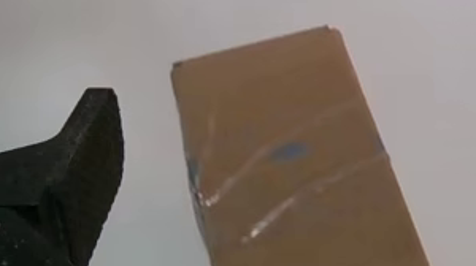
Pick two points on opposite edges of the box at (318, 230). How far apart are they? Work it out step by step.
Physical size ~ 4.9 cm
Opposite edges: (211, 257), (406, 208)
Size in pixels = sqrt((406 - 211)**2 + (257 - 208)**2) = 201 px
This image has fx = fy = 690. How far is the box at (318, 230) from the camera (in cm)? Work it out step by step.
Distance = focal length * physical size / size in pixels = 690 * 4.9 / 201 = 16.8 cm
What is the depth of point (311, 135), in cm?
18.3
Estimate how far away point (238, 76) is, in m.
0.193
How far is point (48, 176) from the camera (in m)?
0.114
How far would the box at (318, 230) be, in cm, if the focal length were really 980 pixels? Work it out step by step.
Distance = focal length * physical size / size in pixels = 980 * 4.9 / 201 = 23.9 cm
